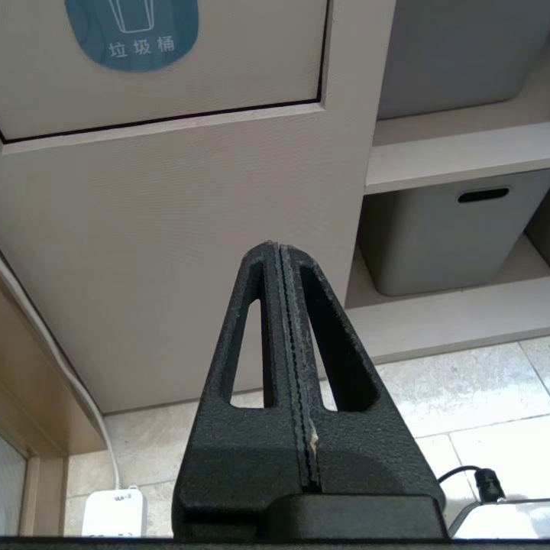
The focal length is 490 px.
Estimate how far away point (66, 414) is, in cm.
78.6
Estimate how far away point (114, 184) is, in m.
0.495
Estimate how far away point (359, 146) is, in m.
0.505
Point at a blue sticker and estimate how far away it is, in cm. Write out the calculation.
Position in the image: (134, 33)
Endpoints: (76, 35), (196, 35)
Size in pixels = 196 − 76 = 120 px
True size ≈ 9.5 cm
Distance from the camera = focal length × true size ÷ size in pixels = 490 × 9.5 ÷ 120 = 38.8 cm
